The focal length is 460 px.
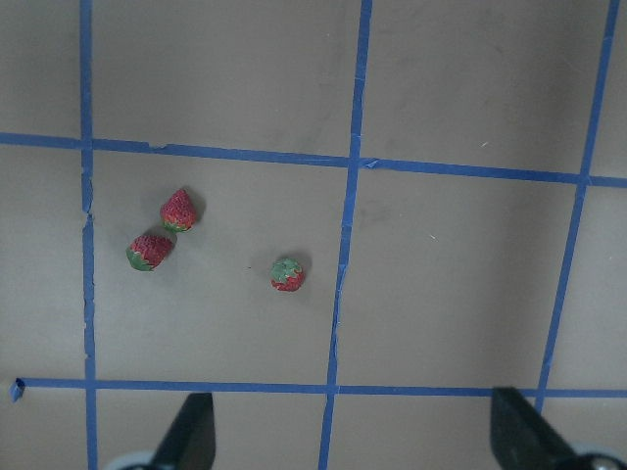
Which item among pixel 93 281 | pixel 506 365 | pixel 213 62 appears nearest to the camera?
pixel 213 62

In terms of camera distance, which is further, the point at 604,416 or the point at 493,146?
the point at 604,416

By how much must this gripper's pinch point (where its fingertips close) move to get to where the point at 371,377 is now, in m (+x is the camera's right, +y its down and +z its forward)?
(0.048, 0.091, 0.320)

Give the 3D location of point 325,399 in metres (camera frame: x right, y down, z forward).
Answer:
(0.011, 0.173, 0.481)

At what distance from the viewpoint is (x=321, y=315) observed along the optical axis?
46.1 centimetres

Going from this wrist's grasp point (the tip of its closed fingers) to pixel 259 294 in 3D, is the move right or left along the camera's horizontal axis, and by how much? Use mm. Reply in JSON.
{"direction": "left", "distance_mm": 67}

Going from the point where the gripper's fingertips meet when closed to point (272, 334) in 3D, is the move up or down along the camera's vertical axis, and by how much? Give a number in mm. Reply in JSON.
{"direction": "down", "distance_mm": 41}

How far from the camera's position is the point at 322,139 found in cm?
42.3

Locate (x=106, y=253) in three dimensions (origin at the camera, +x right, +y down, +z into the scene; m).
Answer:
(-0.196, 0.015, 0.428)

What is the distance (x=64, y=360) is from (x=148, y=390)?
0.086m

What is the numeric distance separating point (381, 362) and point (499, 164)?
23.3cm

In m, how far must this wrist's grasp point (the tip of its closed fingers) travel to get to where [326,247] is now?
0.290

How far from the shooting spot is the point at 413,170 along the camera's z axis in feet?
1.436

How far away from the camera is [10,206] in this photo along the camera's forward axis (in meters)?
0.410

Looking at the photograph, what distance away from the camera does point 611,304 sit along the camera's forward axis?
48.8 cm

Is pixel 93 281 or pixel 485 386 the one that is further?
pixel 485 386

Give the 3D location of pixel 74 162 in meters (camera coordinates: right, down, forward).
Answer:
(-0.215, -0.067, 0.407)

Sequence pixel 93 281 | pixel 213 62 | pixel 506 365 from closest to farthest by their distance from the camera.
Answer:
pixel 213 62 → pixel 93 281 → pixel 506 365

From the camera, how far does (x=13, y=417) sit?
453 millimetres

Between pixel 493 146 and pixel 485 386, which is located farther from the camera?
pixel 485 386

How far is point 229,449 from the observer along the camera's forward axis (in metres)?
0.483

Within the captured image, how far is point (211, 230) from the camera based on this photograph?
43.3cm

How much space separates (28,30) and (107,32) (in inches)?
2.53

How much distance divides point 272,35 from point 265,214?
0.160 metres

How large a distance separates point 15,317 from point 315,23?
0.392 metres

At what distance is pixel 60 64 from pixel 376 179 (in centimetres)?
29.7

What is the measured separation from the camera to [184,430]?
0.121 metres
